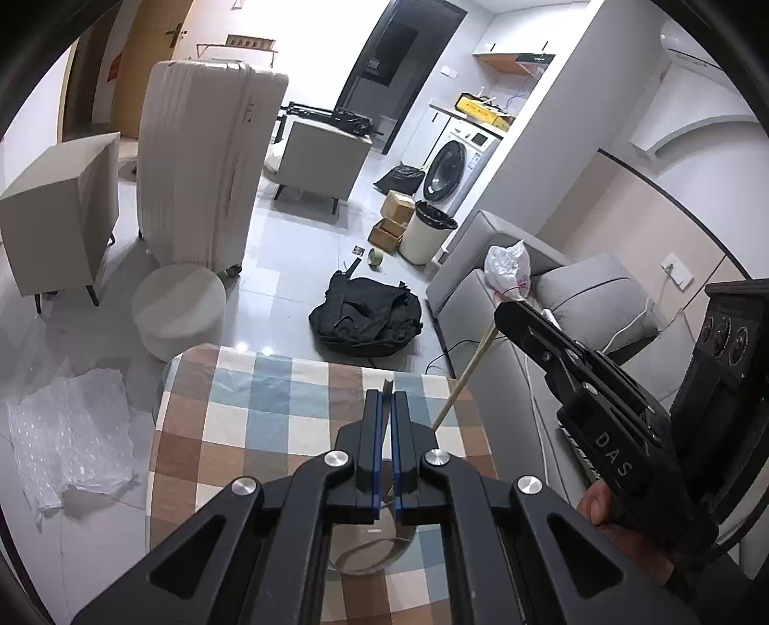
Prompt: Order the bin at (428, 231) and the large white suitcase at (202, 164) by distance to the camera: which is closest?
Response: the large white suitcase

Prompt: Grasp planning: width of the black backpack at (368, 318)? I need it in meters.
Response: 0.354 m

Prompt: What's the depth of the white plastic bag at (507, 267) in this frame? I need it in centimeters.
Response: 94.8 cm

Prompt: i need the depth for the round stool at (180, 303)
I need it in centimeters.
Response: 62.1 cm

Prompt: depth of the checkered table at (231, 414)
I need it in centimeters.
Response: 37.5 cm

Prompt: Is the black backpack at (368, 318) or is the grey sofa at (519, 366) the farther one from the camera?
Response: the black backpack

